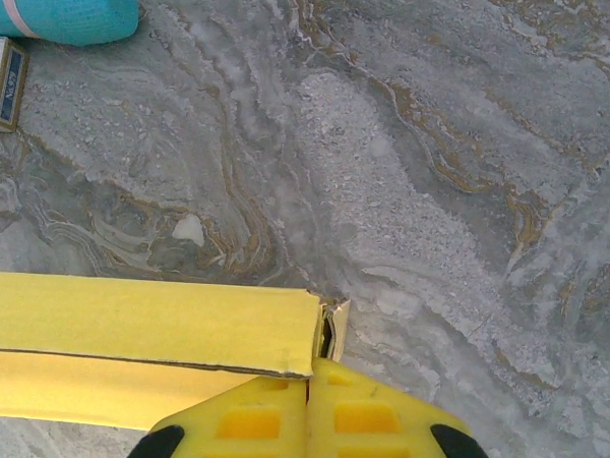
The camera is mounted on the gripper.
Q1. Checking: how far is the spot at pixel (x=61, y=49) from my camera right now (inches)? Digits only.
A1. 11

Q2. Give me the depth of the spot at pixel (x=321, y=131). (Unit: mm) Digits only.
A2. 245

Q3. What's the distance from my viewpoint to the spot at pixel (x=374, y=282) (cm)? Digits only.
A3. 23

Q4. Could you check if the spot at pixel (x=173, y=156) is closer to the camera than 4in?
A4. No

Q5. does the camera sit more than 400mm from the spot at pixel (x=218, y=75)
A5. No

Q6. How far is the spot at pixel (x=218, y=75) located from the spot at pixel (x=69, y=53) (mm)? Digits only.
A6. 112

